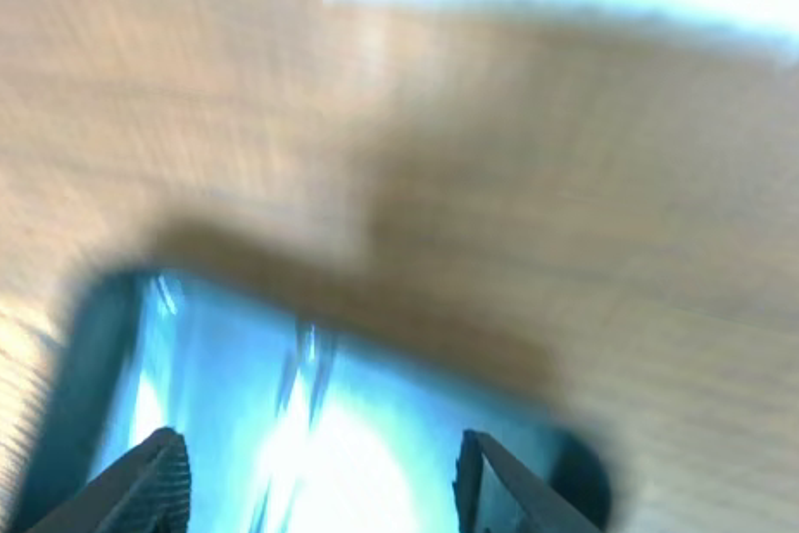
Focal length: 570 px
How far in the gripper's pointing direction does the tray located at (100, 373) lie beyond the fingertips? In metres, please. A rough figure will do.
0.10
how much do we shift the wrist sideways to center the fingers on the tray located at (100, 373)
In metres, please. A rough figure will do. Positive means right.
-0.09
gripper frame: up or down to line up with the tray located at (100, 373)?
down
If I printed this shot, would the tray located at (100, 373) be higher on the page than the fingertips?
yes
